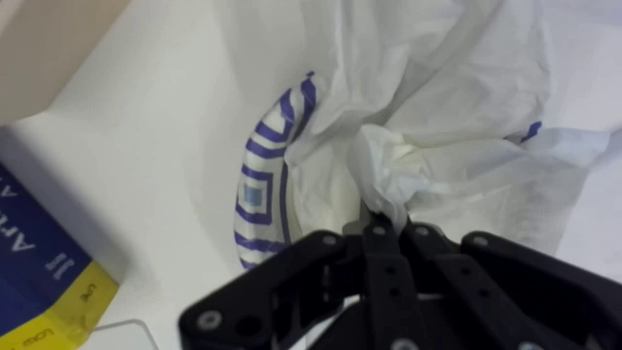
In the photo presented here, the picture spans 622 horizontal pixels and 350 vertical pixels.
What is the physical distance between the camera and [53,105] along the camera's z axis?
0.552 feet

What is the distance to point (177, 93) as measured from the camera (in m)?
0.169

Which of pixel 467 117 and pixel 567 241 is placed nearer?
pixel 467 117

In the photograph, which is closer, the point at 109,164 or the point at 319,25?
the point at 319,25

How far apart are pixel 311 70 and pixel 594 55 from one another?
0.139 metres

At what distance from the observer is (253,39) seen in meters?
0.162

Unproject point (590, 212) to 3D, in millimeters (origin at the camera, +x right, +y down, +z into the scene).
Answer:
(161, 21, 208)

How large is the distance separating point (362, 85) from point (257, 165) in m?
0.058

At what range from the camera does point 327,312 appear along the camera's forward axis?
0.120 metres

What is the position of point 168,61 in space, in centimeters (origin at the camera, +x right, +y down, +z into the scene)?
(-6.7, -5.3, 16.3)

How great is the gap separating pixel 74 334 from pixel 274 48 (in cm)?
16.1

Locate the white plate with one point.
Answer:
(260, 194)

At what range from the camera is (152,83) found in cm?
16.6

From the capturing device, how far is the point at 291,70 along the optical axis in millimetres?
168

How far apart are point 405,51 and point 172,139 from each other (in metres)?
0.117

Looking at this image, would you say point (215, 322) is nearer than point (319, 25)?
Yes

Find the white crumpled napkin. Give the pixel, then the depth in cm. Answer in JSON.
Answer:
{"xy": [452, 107], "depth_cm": 15.6}

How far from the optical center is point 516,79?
0.159 meters

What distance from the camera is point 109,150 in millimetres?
177
